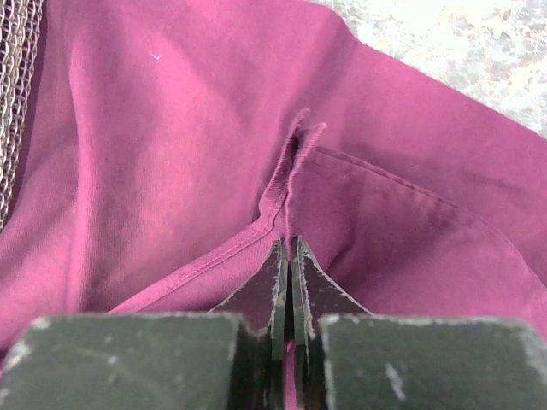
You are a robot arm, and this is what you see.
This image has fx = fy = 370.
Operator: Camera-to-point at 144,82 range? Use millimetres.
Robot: ~210mm
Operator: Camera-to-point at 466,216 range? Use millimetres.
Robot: ~209mm
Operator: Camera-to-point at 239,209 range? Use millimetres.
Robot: ~215mm
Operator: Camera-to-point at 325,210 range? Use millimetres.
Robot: ~209mm
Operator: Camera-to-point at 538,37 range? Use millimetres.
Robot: ~206mm
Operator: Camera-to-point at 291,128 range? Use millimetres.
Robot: ~205mm
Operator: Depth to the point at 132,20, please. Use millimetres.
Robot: ~207mm
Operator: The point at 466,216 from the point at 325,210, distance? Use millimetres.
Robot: ~83mm
